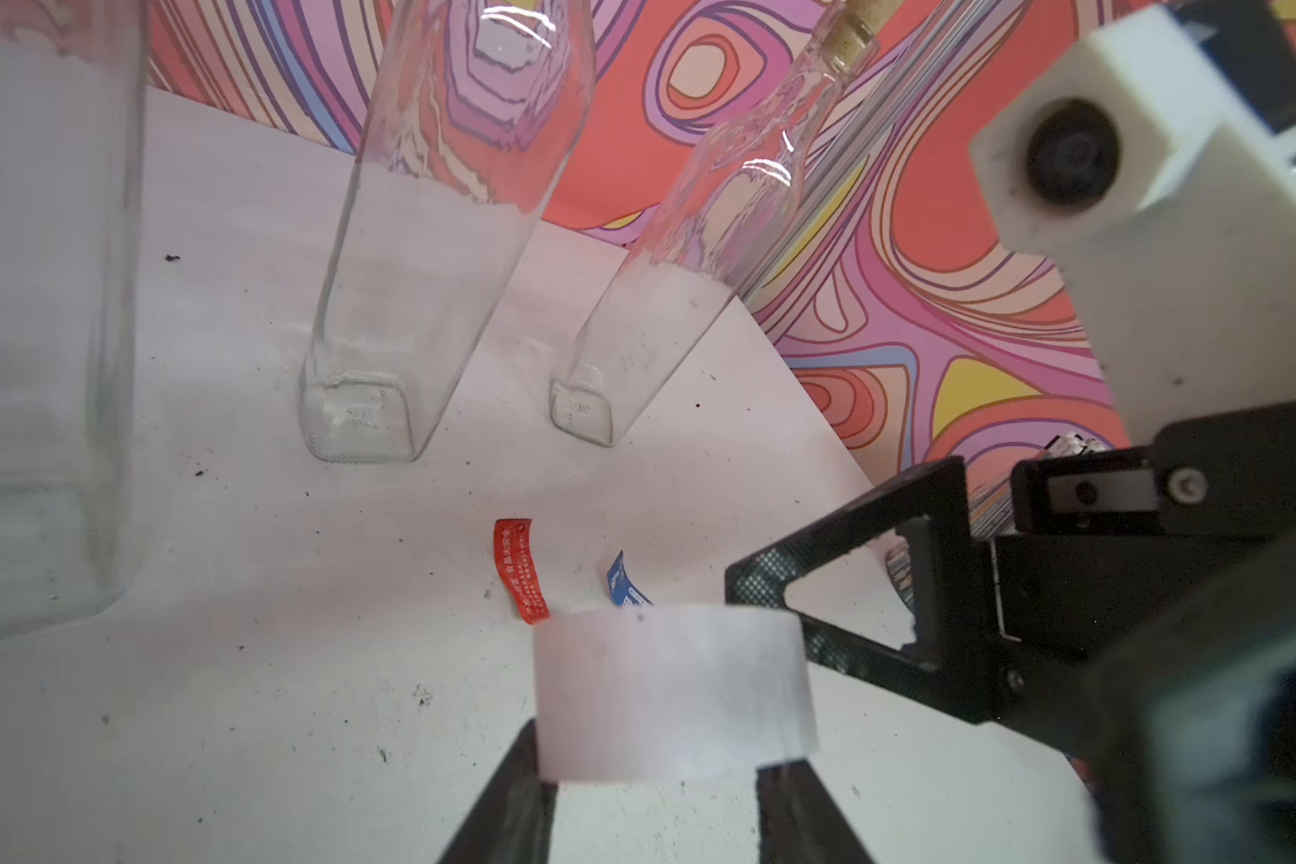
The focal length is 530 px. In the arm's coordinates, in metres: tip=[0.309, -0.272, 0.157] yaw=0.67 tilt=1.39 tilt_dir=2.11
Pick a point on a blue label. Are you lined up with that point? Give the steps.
Blue label: at (626, 585)
Where the gripper would land if it went straight down: (649, 747)
Error right in the image ~ 0.080 m (measured in the arm's xy plane; from this camera angle, the point appears left of the landing spot)
Error up in the image ~ 0.151 m
Image right, in the arm's axes = (cos(yaw), sin(yaw)) = (cos(0.67), sin(0.67)) = (0.784, 0.621)
Image up, in the arm's axes = (-sin(yaw), cos(yaw)) = (-0.621, 0.784)
Move = error right * image right + error up * image up = 0.080 * (0.784, 0.621) + 0.151 * (-0.621, 0.784) = (-0.031, 0.168) m
Target = tip + move = (0.309, -0.272) + (-0.031, 0.168) = (0.278, -0.104) m
Length of the move = sqrt((-0.031)**2 + 0.168**2) = 0.171 m
Lined up (within 0.02 m)? 0.171 >= 0.02, so no
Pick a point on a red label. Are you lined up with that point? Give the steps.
Red label: at (519, 571)
Where the gripper would land if it went straight down: (649, 747)
Error right in the image ~ 0.017 m (measured in the arm's xy plane; from this camera angle, the point appears left of the landing spot)
Error up in the image ~ 0.136 m
Image right, in the arm's axes = (cos(yaw), sin(yaw)) = (cos(0.67), sin(0.67)) = (0.784, 0.621)
Image up, in the arm's axes = (-sin(yaw), cos(yaw)) = (-0.621, 0.784)
Move = error right * image right + error up * image up = 0.017 * (0.784, 0.621) + 0.136 * (-0.621, 0.784) = (-0.071, 0.117) m
Target = tip + move = (0.309, -0.272) + (-0.071, 0.117) = (0.238, -0.155) m
Length of the move = sqrt((-0.071)**2 + 0.117**2) = 0.137 m
Lined up (within 0.02 m)? 0.137 >= 0.02, so no
